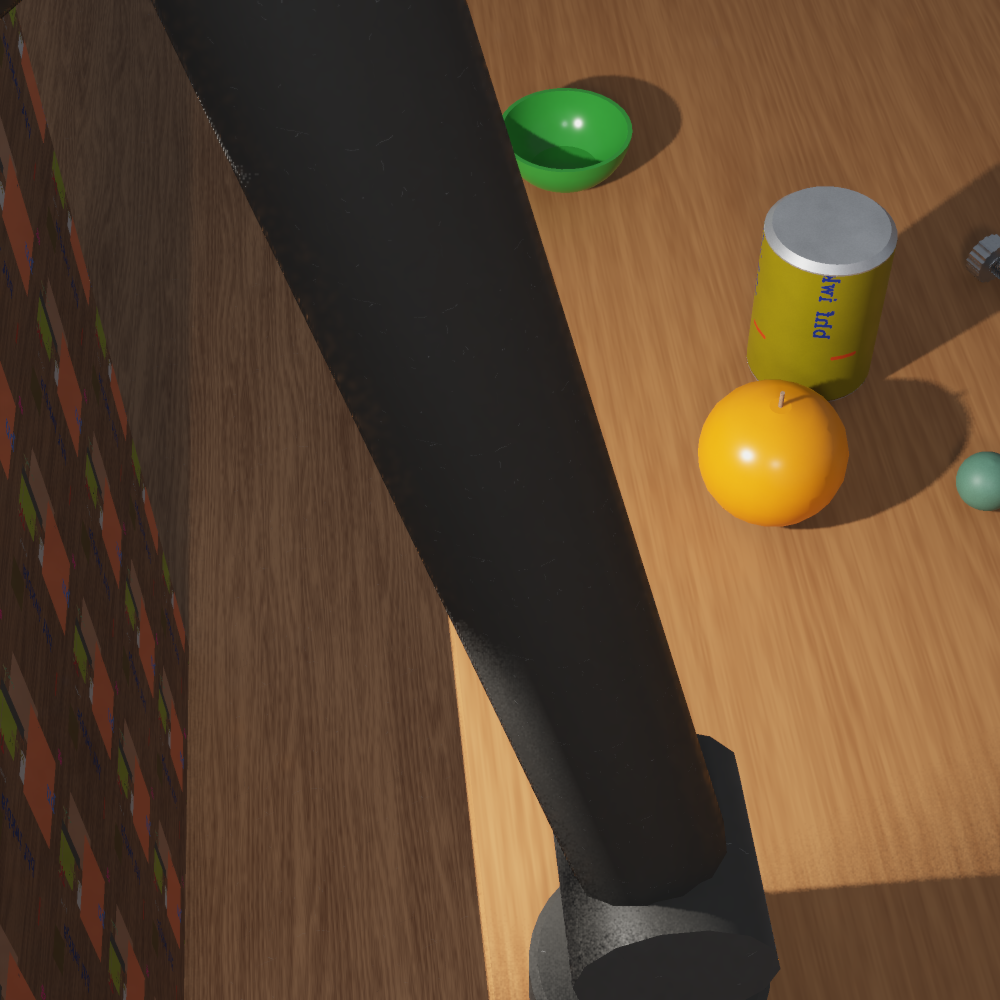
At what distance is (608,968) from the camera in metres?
0.65

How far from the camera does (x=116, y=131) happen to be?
103.12 inches

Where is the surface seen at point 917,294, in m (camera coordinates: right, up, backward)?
(0.263, 0.129, -1.067)

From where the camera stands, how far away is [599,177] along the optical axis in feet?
3.63

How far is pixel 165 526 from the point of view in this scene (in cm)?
211.3

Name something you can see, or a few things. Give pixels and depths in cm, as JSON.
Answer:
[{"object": "bowl", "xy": [567, 138], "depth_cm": 116.0}]

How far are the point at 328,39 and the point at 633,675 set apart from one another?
25.7cm

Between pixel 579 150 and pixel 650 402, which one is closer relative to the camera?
pixel 650 402

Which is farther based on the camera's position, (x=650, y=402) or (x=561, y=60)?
(x=561, y=60)

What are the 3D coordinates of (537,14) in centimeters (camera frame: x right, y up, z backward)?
(2.8, 36.3, -126.7)

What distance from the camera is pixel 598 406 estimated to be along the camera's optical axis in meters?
1.01

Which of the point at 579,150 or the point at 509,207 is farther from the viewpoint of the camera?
the point at 579,150

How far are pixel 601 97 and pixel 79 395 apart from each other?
556 millimetres

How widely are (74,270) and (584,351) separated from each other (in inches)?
24.36

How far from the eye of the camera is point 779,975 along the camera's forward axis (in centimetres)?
77.9

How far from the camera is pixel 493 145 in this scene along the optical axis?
0.38 m

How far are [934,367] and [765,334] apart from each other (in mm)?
117

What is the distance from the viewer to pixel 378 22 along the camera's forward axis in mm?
340
